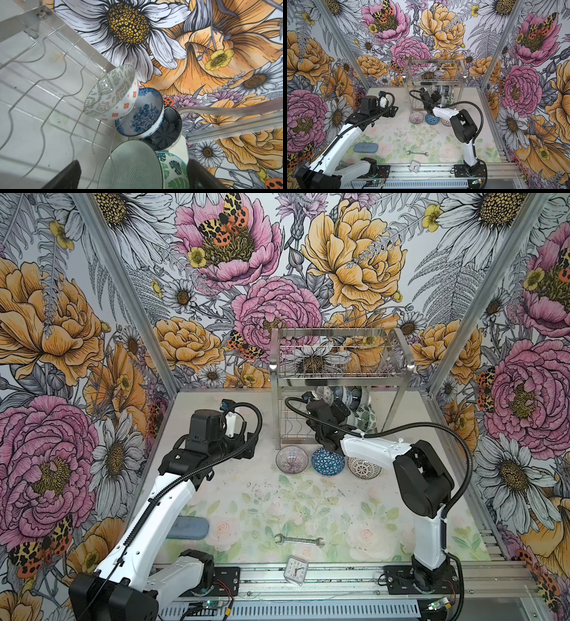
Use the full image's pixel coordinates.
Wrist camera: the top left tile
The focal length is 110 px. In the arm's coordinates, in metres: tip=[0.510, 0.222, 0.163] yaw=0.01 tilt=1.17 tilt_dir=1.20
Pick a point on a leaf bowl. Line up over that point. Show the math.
Leaf bowl: at (175, 169)
Where the gripper would land: (75, 171)
Offset right in the image ≈ 0.169 m
Offset up in the image ≈ 0.004 m
Image right, in the arm's axes = (cos(yaw), sin(yaw)) = (cos(0.01), sin(0.01)) = (1.000, 0.010)
Image up, in the arm's axes = (-sin(yaw), cos(yaw)) = (-0.010, 1.000)
Move = offset right * image right + offset up * image up = 0.169 * (1.000, 0.010) + 0.004 * (-0.010, 1.000) = (0.169, 0.006) m
New position = tip + move = (0.510, 0.222) + (0.169, 0.006) = (0.679, 0.228) m
Distance to move = sqrt(0.169^2 + 0.006^2) = 0.169 m
Lined up before moving (within 0.02 m)? 0.169 >= 0.02, so no
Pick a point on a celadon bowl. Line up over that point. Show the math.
Celadon bowl: at (133, 173)
Where the gripper would land: (75, 171)
Offset right in the image ≈ 0.070 m
Offset up in the image ≈ -0.003 m
Image right, in the arm's axes = (cos(yaw), sin(yaw)) = (cos(0.01), sin(0.01)) = (1.000, 0.010)
Image up, in the arm's axes = (-sin(yaw), cos(yaw)) = (-0.010, 1.000)
Move = offset right * image right + offset up * image up = 0.070 * (1.000, 0.010) + (-0.003) * (-0.010, 1.000) = (0.070, -0.002) m
New position = tip + move = (0.510, 0.222) + (0.070, -0.002) = (0.580, 0.220) m
Distance to move = sqrt(0.070^2 + (-0.002)^2) = 0.070 m
Lined up before moving (within 0.02 m)? 0.070 >= 0.02, so no
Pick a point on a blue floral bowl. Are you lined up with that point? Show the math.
Blue floral bowl: at (142, 115)
Where the gripper would land: (75, 171)
Offset right in the image ≈ 0.115 m
Offset up in the image ≈ 0.116 m
Image right, in the arm's axes = (cos(yaw), sin(yaw)) = (cos(0.01), sin(0.01)) = (1.000, 0.010)
Image up, in the arm's axes = (-sin(yaw), cos(yaw)) = (-0.010, 1.000)
Move = offset right * image right + offset up * image up = 0.115 * (1.000, 0.010) + 0.116 * (-0.010, 1.000) = (0.114, 0.117) m
New position = tip + move = (0.510, 0.222) + (0.114, 0.117) = (0.624, 0.339) m
Distance to move = sqrt(0.114^2 + 0.117^2) = 0.163 m
Lined up (within 0.02 m)? 0.163 >= 0.02, so no
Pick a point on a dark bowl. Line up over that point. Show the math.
Dark bowl: at (168, 134)
Where the gripper would land: (75, 171)
Offset right in the image ≈ 0.188 m
Offset up in the image ≈ 0.081 m
Image right, in the arm's axes = (cos(yaw), sin(yaw)) = (cos(0.01), sin(0.01)) = (1.000, 0.010)
Image up, in the arm's axes = (-sin(yaw), cos(yaw)) = (-0.010, 1.000)
Move = offset right * image right + offset up * image up = 0.188 * (1.000, 0.010) + 0.081 * (-0.010, 1.000) = (0.187, 0.083) m
New position = tip + move = (0.510, 0.222) + (0.187, 0.083) = (0.697, 0.305) m
Distance to move = sqrt(0.187^2 + 0.083^2) = 0.205 m
Lined up before moving (within 0.02 m)? 0.205 >= 0.02, so no
